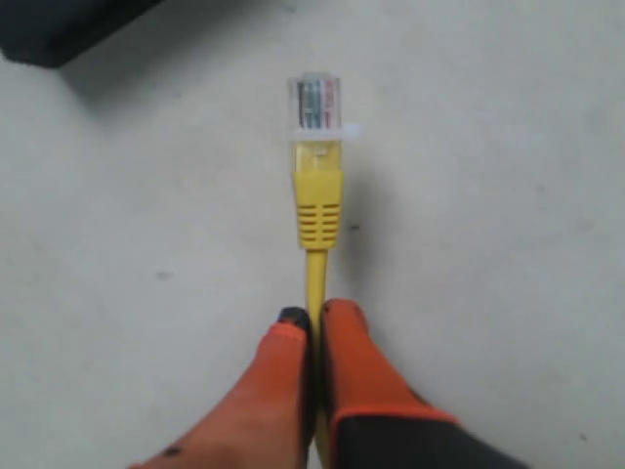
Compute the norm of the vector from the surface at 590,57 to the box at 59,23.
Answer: Best guess: 15.3 cm.
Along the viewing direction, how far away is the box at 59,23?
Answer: Roughly 13.1 cm from the viewpoint.
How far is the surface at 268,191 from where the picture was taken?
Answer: About 15.1 cm.
